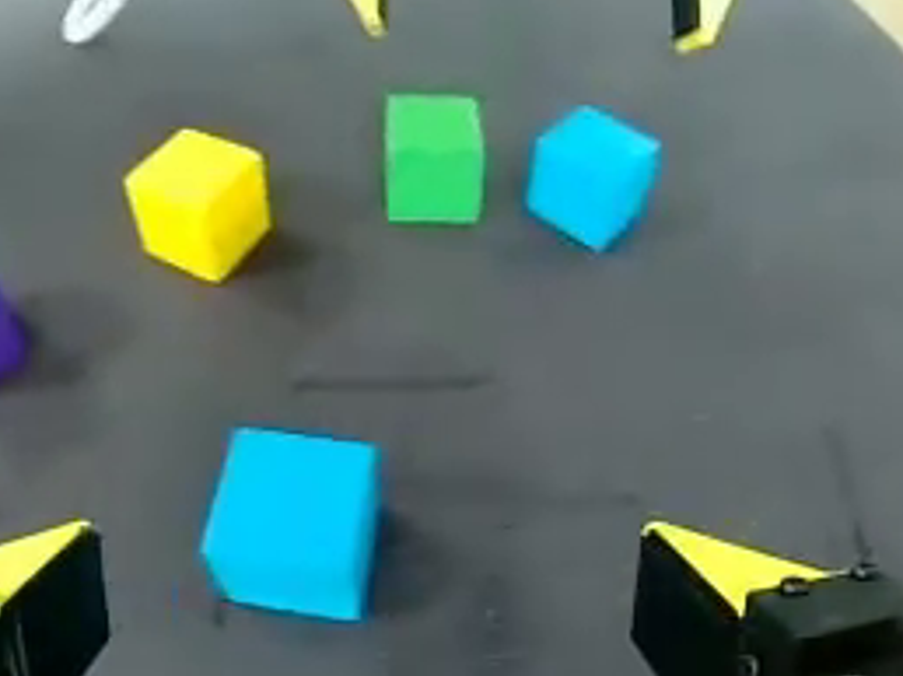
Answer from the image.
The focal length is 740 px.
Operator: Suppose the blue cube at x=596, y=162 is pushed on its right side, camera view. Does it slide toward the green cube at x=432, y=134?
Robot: yes
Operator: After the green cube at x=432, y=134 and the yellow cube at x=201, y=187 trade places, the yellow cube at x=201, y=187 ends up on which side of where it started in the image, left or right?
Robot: right
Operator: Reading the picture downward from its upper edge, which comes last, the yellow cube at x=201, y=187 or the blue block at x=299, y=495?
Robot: the blue block
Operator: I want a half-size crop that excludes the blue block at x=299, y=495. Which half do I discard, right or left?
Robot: left
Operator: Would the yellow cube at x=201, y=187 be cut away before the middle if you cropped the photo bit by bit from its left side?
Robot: yes
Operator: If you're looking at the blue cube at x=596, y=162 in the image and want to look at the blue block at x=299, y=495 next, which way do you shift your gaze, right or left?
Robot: left
